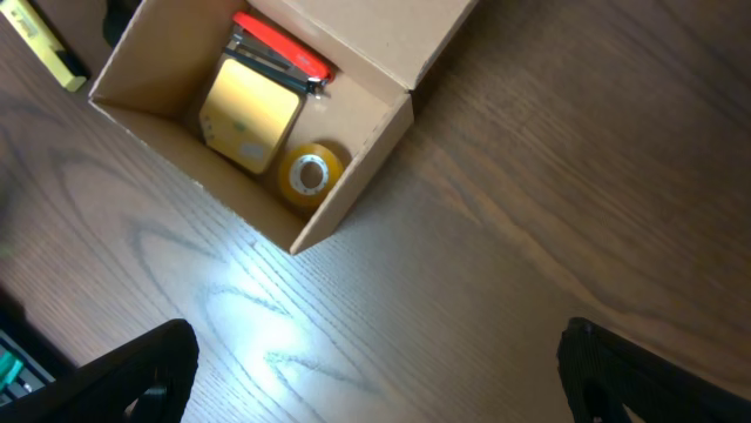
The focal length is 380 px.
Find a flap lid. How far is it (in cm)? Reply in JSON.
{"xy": [397, 31], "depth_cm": 23.6}
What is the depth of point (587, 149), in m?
0.320
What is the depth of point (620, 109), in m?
0.314
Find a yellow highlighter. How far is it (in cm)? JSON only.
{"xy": [66, 74], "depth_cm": 36.7}
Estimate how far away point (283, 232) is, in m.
0.294
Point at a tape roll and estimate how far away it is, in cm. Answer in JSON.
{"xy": [311, 156], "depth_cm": 33.3}
